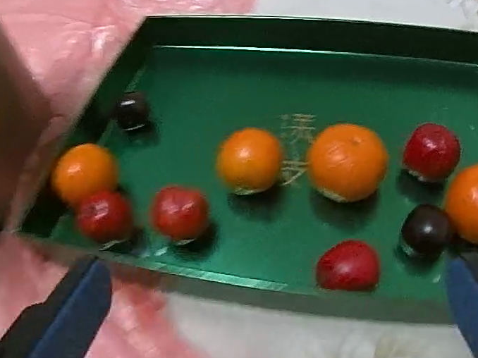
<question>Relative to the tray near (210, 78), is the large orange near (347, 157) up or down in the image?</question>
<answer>down</answer>
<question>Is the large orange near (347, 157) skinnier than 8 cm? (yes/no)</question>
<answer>yes</answer>
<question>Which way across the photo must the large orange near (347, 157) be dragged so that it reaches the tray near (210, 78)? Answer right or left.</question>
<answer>left</answer>
